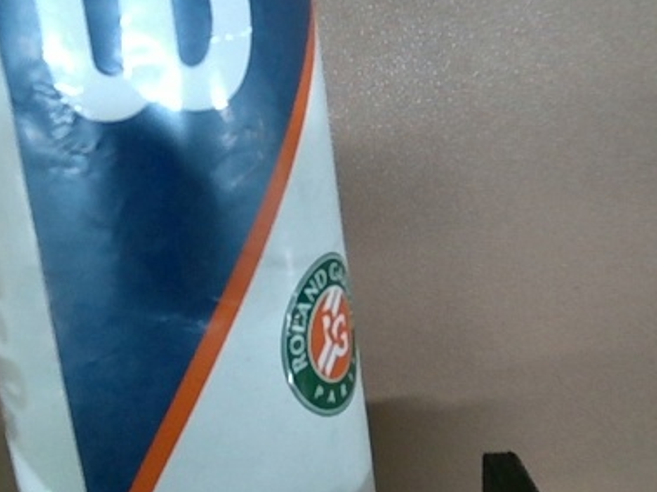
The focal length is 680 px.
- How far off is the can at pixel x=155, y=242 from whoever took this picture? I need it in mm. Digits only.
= 110
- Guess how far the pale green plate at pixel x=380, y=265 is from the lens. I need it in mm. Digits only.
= not visible
